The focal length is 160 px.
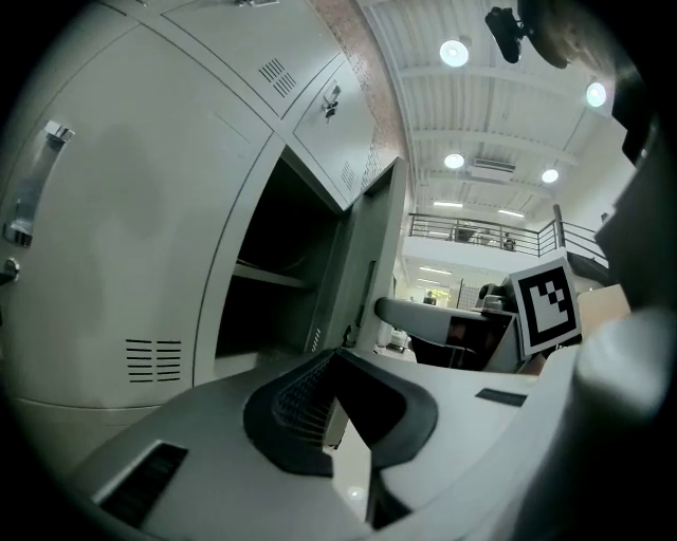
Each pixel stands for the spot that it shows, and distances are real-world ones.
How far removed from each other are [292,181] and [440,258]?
4.96 meters

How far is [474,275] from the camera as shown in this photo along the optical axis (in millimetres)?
3954

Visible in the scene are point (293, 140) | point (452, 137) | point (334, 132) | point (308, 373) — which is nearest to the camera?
point (308, 373)

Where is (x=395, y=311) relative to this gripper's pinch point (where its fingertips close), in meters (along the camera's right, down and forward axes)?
(0.050, -0.010, 0.042)

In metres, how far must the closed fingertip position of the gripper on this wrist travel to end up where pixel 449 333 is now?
0.09

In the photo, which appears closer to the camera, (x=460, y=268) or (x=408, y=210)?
(x=460, y=268)

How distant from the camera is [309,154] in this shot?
0.27 meters

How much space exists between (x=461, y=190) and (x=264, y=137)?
24.087 ft

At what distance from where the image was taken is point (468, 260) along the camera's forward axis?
3807 mm

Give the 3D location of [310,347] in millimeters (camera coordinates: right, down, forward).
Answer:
(-70, 208, 387)

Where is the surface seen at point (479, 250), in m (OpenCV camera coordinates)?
(4.128, -0.490, 3.709)

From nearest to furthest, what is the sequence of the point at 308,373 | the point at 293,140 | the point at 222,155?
1. the point at 308,373
2. the point at 222,155
3. the point at 293,140

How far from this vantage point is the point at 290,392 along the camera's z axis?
0.198ft

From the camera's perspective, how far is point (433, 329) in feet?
0.40

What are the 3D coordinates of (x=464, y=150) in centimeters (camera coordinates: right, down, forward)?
(392.5, -362.3, 344.2)

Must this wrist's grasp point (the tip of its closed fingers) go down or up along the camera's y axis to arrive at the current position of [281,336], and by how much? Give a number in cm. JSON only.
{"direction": "down", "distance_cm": 15.2}

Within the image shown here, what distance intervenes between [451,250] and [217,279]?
17.241ft

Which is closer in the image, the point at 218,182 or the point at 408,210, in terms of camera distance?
the point at 218,182

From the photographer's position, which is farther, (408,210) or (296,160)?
(408,210)

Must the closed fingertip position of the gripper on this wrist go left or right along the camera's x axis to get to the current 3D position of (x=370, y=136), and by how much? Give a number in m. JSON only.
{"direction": "right", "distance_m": 0.118}

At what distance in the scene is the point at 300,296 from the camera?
0.43m

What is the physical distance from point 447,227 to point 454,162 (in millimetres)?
2024

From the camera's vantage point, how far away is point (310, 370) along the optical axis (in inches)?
3.00

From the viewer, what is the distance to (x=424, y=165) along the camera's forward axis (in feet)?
15.21

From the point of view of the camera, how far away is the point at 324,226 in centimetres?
44.7

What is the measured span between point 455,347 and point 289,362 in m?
0.13

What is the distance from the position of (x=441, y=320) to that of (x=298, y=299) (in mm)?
375
